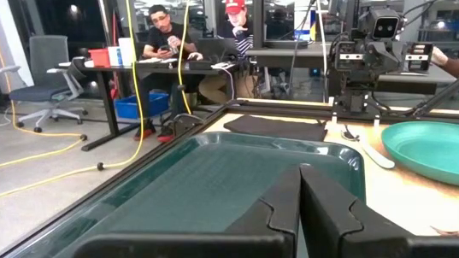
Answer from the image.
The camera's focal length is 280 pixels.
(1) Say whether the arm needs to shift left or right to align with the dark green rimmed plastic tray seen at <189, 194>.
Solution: Going by the photo, left.
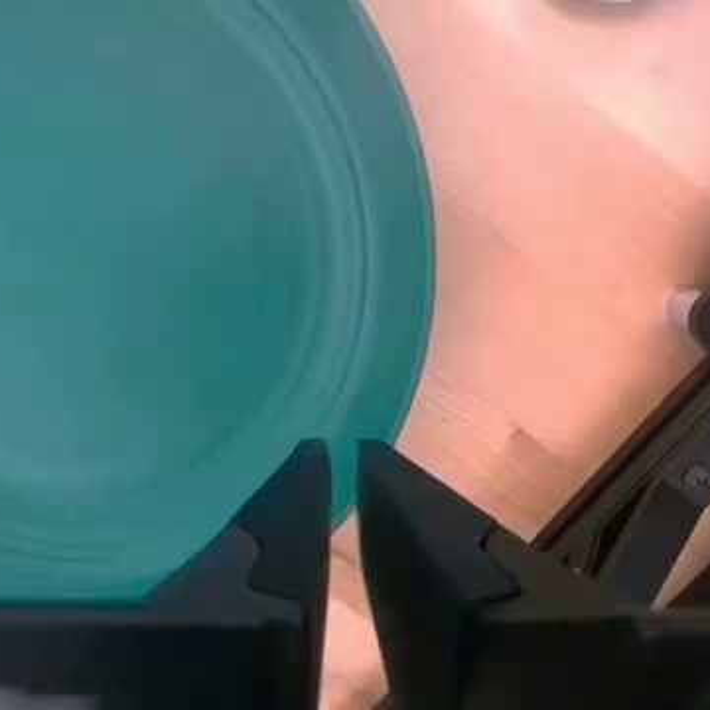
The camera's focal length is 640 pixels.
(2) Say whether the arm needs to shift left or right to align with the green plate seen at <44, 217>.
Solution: Going by the photo, left.
